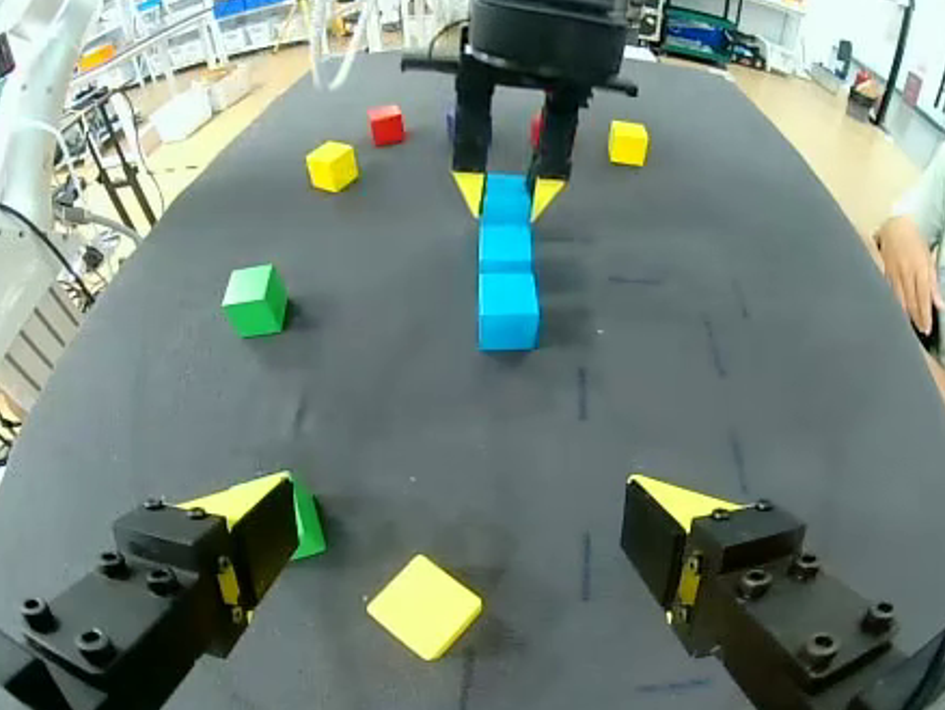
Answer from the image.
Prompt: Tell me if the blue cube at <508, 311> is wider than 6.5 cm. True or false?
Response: false

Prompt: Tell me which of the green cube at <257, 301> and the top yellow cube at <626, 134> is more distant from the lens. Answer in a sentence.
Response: Of the green cube at <257, 301> and the top yellow cube at <626, 134>, the one with the larger depth is the top yellow cube.

